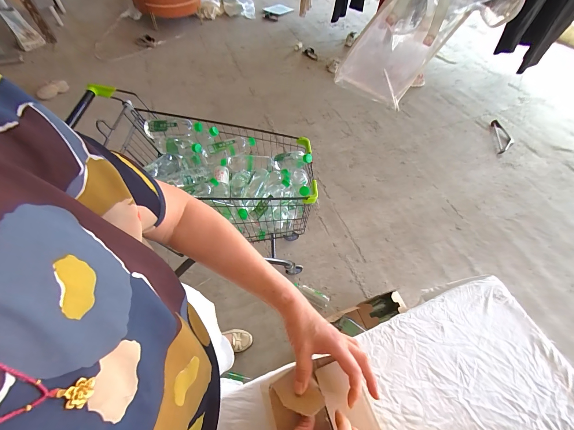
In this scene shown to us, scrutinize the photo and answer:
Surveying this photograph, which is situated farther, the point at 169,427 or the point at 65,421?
the point at 169,427

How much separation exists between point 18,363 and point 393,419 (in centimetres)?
63.7

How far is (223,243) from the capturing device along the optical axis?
366 mm

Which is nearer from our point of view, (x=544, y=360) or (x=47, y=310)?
(x=47, y=310)

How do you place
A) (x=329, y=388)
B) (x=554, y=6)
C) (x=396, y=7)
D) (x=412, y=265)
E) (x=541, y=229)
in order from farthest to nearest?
(x=541, y=229) → (x=412, y=265) → (x=554, y=6) → (x=396, y=7) → (x=329, y=388)

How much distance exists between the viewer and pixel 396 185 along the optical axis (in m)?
1.846

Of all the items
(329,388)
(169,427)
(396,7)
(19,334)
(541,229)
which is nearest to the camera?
(19,334)

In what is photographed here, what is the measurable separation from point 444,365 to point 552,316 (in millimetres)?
1411

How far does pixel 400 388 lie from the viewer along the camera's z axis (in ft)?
1.836

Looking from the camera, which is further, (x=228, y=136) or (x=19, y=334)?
(x=228, y=136)

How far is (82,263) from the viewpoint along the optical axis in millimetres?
185

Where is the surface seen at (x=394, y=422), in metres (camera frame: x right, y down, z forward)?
(0.224, 0.430, 0.525)

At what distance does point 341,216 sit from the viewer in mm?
1695

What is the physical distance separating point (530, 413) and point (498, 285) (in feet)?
0.938

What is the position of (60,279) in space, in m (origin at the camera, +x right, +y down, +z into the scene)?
(-0.149, 0.042, 0.167)

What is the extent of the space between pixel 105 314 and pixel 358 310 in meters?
1.112

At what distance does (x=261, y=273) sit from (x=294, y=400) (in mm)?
166

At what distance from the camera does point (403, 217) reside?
66.93 inches

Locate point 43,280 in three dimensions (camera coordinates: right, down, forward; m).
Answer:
(-0.152, 0.041, 0.158)

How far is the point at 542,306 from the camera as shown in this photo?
1.446 m

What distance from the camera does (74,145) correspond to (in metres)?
0.223

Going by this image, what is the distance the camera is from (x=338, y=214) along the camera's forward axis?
171.0 centimetres

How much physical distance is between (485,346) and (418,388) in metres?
0.216
